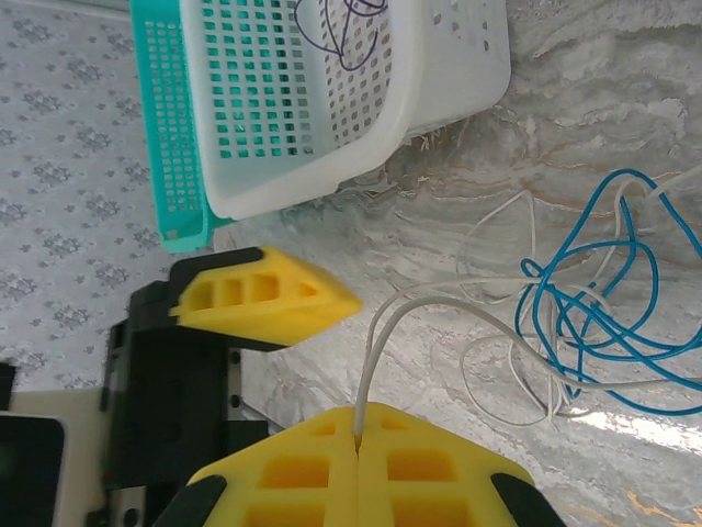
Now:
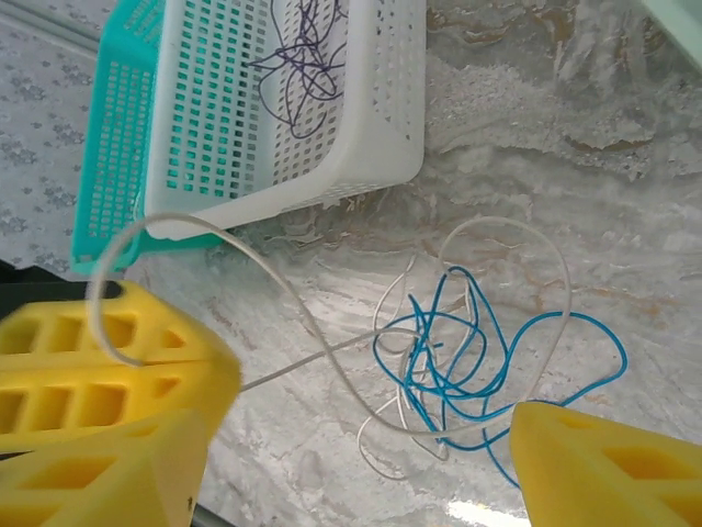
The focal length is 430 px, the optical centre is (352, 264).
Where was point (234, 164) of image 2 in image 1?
[286, 115]
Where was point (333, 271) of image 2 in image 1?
[416, 223]
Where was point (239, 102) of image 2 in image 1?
[277, 40]
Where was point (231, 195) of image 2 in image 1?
[291, 151]
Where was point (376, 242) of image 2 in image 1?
[462, 185]
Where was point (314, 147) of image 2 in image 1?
[370, 78]
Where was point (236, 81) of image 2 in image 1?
[269, 15]
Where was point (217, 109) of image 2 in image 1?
[255, 55]
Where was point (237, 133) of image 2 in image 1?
[282, 78]
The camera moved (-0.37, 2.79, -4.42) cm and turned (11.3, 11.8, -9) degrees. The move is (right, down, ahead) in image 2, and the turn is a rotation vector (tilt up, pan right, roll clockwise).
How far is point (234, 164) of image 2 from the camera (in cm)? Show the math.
Match in image 1: (286, 115)
Lens distortion: small
Corrected for the turn = (286, 115) rotated by (-11.3, -11.8, 9) degrees = (215, 185)
Disparity in y = 185 - 164 = 21 px
Pixels from centre = 185 - 264 = -79 px
Depth = (focal length * move down - pixels from centre * move ahead) / disparity = (430 * 2.79 - (-79) * (-4.42)) / 21 = (1199.7 - 349.18) / 21 = 850.52 / 21 = 40.5 cm
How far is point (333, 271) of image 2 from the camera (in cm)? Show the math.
Match in image 1: (416, 223)
Lens distortion: small
Corrected for the turn = (416, 223) rotated by (-11.3, -11.8, 9) degrees = (326, 312)
Disparity in y = 312 - 271 = 41 px
Pixels from centre = 312 - 264 = 48 px
Depth = (focal length * move down - pixels from centre * move ahead) / disparity = (430 * 2.79 - 48 * (-4.42)) / 41 = (1199.7 - (-212.16)) / 41 = 1411.86 / 41 = 34.4 cm
